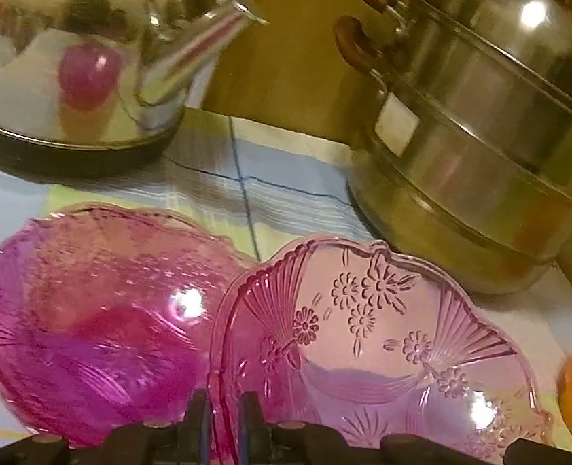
Q1. Looking at this photo, what's the depth of pixel (499, 453), in inches? Answer in a sentence.
A1. Pixel (499, 453) sits 8.2 in from the camera.

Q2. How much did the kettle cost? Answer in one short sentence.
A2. I can't tell the kettle's price from this photo.

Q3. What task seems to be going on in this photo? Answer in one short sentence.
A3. The gripper seems to be handling a clear pink dish with a flower pattern.

Q4. Between pixel (68, 92) and pixel (61, 241), which is further from where the shot was taken? Answer in a sentence.
A4. Comparing pixel (61, 241) with pixel (68, 92), the object at greater depth is pixel (68, 92).

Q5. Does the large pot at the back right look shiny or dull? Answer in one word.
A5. Shiny

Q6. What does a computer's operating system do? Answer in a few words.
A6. Manages hardware and runs programs

Q7. Is the stacked steel steamer pot at (500, 133) at a shallower depth than the steel kettle at (84, 50)? (yes/no)
A7. no

Q8. Distance of pixel (320, 219) from the lens, in inches? Answer in a sentence.
A8. The distance between the lens and pixel (320, 219) is 19.1 in.

